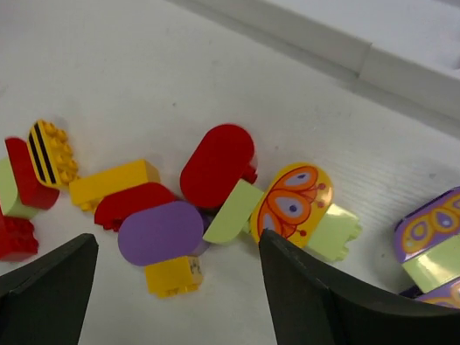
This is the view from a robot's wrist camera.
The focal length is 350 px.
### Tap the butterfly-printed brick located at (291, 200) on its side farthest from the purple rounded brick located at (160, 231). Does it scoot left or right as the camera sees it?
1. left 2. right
1. left

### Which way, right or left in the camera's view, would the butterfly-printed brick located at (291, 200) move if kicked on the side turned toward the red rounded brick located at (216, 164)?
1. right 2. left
1. right

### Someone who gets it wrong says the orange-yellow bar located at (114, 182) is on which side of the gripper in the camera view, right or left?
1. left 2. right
2. right

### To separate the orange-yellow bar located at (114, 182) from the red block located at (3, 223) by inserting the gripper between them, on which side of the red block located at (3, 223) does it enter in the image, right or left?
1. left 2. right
2. right

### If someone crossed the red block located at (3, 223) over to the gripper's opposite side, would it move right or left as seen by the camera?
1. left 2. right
2. right

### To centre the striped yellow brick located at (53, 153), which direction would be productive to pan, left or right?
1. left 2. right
1. left

